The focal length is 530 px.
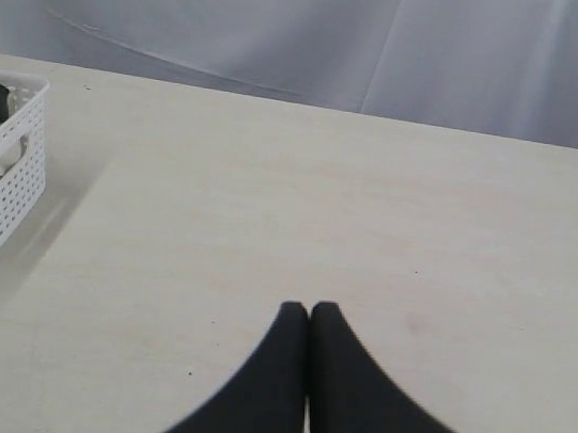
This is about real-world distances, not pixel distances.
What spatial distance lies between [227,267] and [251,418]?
34.3 centimetres

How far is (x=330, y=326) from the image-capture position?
105 millimetres

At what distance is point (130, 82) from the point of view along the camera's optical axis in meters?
0.646

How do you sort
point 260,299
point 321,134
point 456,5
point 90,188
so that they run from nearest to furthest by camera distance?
point 260,299, point 90,188, point 321,134, point 456,5

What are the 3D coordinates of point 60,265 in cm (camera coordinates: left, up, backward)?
(16.6, -3.5, -38.7)

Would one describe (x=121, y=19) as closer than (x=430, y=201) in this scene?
No

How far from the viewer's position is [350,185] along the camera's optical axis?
536 mm

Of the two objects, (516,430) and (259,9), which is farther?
(259,9)

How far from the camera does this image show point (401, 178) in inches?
22.05

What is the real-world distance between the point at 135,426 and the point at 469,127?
2.380ft

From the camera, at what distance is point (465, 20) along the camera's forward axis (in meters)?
0.778

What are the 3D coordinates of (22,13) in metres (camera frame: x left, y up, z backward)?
(0.407, 0.312, -0.814)

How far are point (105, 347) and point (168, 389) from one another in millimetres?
51

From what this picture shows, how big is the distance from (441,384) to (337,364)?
0.292 metres

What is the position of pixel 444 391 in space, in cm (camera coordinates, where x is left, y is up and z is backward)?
(-10.2, -11.5, -34.8)

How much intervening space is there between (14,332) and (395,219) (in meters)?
0.325

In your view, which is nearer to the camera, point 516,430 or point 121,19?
point 516,430

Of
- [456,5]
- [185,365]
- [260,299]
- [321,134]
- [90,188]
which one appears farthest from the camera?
[456,5]

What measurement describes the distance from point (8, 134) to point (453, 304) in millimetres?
350

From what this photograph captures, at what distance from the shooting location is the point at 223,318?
368mm

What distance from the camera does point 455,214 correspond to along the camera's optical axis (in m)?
0.519

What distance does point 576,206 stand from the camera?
56.6 cm

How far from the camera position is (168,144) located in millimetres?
544
